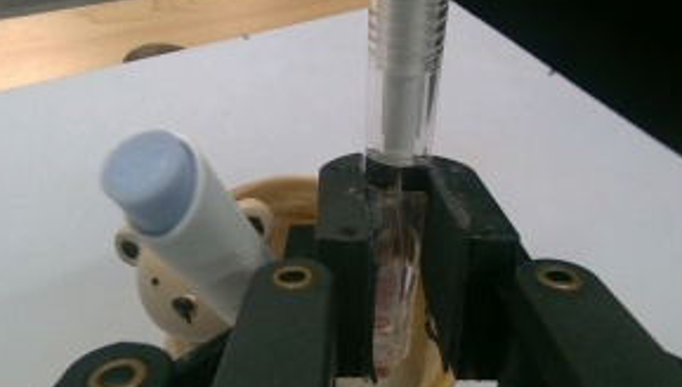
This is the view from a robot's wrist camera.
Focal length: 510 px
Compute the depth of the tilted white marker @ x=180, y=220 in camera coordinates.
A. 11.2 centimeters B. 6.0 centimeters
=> B. 6.0 centimeters
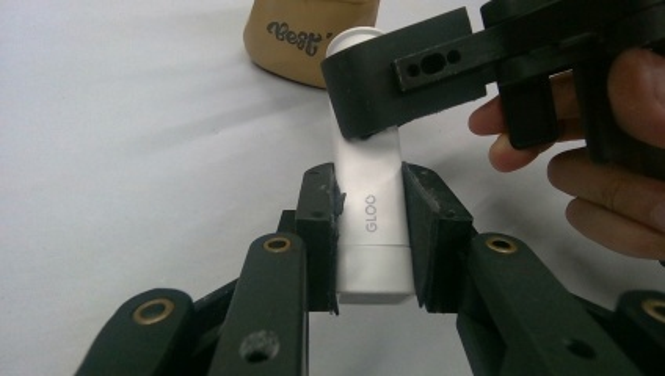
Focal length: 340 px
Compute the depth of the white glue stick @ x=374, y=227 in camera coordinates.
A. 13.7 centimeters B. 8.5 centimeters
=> B. 8.5 centimeters
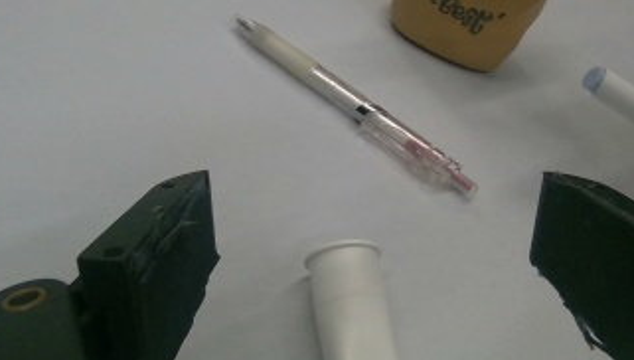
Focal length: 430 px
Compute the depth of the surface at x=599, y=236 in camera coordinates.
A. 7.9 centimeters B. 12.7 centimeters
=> A. 7.9 centimeters
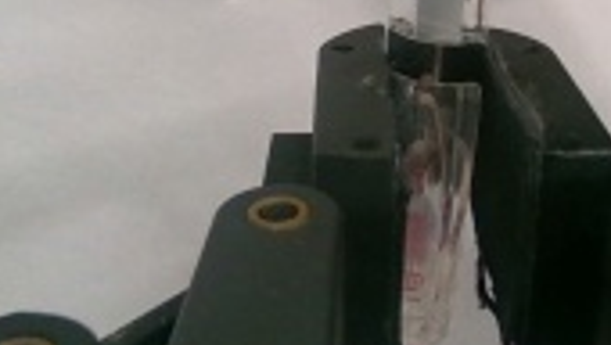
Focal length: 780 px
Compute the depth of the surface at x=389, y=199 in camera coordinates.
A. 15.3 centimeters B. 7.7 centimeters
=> B. 7.7 centimeters
